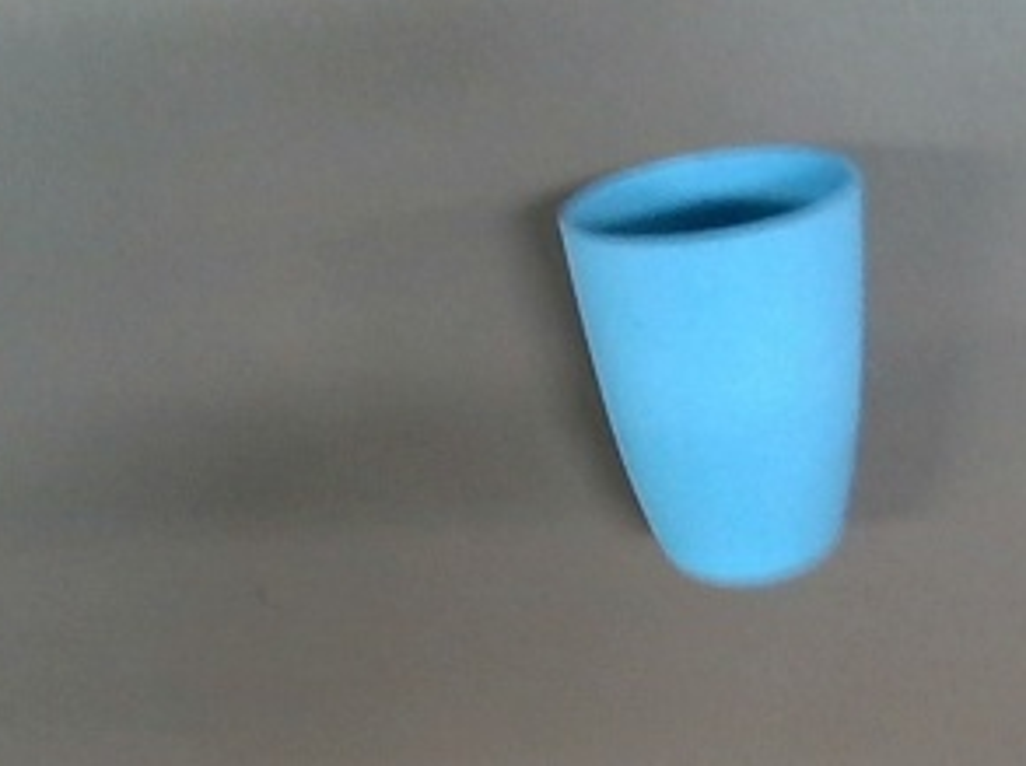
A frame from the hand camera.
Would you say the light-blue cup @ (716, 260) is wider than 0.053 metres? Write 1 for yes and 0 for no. 1
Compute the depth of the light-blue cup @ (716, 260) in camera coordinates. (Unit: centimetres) approx. 32.3 centimetres
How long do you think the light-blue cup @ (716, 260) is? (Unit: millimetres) approx. 121 millimetres
